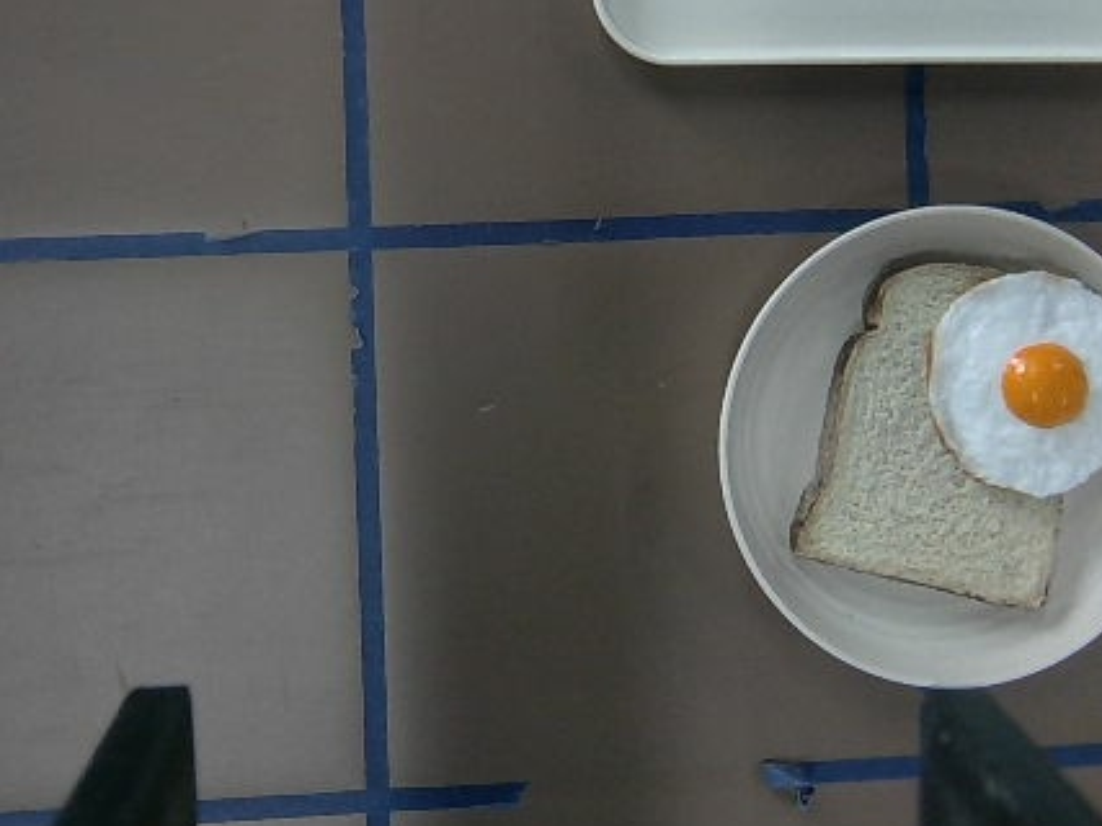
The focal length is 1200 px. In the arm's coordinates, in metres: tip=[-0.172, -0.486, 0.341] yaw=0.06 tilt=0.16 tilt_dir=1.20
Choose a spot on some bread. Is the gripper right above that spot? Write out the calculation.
Bread: at (894, 509)
Spot straight below the gripper: (441, 450)
Offset right in the image ≈ 0.185 m
Offset up in the image ≈ -0.028 m
Image right, in the arm's axes = (cos(yaw), sin(yaw)) = (cos(0.06), sin(0.06)) = (0.998, 0.060)
Image up, in the arm's axes = (-sin(yaw), cos(yaw)) = (-0.060, 0.998)
Move = offset right × image right + offset up × image up = 0.185 × (0.998, 0.060) + (-0.028) × (-0.060, 0.998) = (0.186, -0.017) m
Goal = tip + move = (-0.172, -0.486) + (0.186, -0.017) = (0.014, -0.503) m
Length of the move = √(0.186² + (-0.017)²) = 0.187 m
Lined up (within 0.02 m)? 0.187 ≥ 0.02, so no
